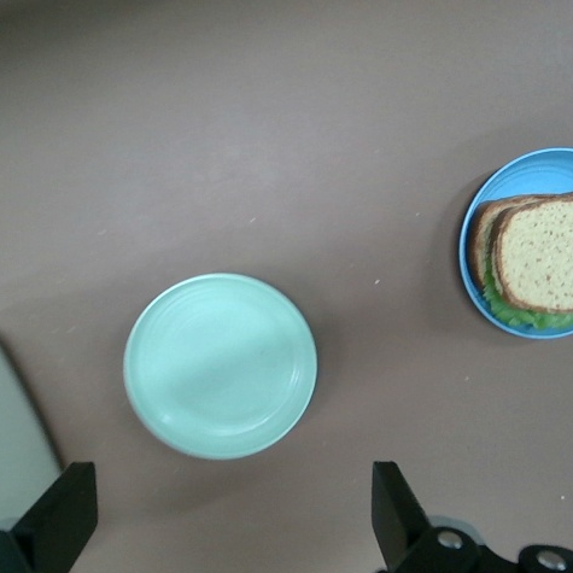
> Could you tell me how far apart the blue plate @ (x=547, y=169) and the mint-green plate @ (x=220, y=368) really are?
~16.0 in
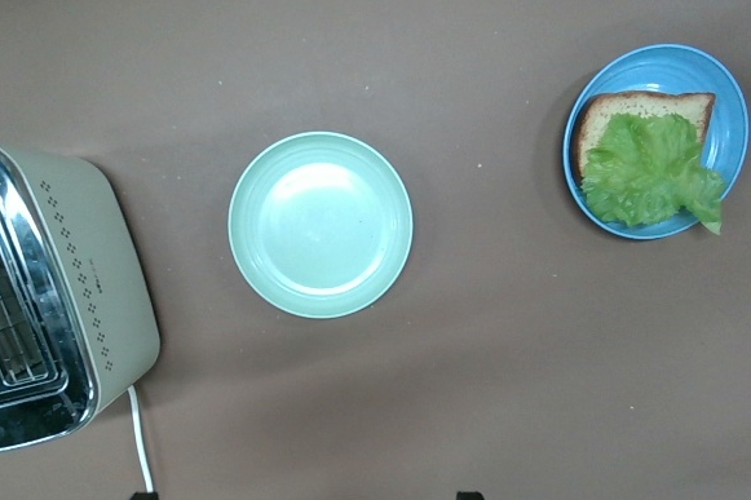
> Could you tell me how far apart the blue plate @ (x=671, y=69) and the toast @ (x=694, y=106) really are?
~1.9 in
